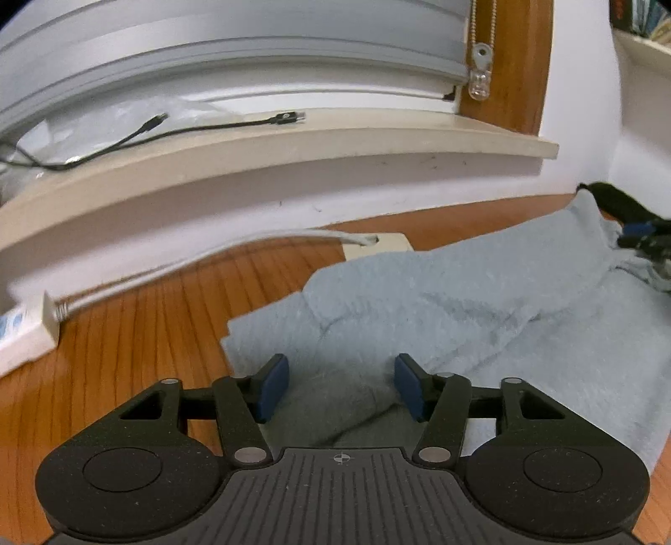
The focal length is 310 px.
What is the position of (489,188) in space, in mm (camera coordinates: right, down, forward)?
(220, -145, 417)

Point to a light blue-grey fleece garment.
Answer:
(482, 302)

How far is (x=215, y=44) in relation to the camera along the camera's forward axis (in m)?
0.224

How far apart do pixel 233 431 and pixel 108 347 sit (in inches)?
7.30

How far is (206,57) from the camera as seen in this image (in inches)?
8.90

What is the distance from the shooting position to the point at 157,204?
0.763 feet

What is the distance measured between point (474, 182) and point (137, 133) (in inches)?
16.04

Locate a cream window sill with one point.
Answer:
[294, 147]

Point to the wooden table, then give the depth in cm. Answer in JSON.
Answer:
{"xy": [139, 336], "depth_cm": 19.7}

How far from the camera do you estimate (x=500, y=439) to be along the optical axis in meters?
0.062

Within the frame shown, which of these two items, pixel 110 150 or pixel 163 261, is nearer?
pixel 110 150

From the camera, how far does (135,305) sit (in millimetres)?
221

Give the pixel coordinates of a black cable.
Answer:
(189, 130)

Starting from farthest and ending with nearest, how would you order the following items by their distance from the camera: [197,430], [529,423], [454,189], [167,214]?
1. [454,189]
2. [167,214]
3. [197,430]
4. [529,423]

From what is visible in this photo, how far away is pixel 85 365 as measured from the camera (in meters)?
0.168

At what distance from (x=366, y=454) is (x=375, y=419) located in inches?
3.13

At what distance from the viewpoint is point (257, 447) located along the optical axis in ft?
0.209

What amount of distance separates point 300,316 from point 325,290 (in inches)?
1.01

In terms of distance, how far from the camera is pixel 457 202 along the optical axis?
40.0 cm

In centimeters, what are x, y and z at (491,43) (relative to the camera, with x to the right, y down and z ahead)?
(21.0, -33.9, 30.5)

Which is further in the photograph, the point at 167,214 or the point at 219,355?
the point at 167,214
